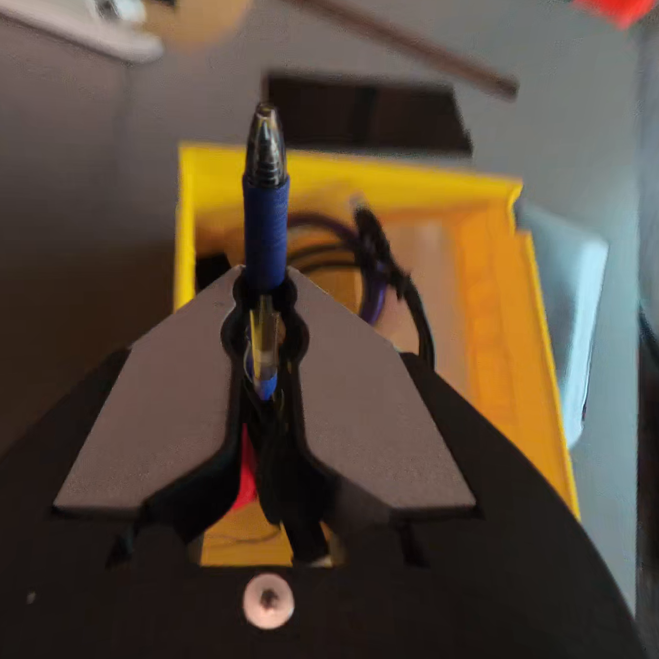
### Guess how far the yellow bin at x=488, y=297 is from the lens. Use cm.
29.9 cm.

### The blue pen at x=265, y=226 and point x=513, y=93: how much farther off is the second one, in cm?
34.8 cm.

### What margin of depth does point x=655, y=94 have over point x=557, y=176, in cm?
137.7 cm.

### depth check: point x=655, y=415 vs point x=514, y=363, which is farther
Point x=655, y=415.

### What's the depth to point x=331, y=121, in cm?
36.5 cm.

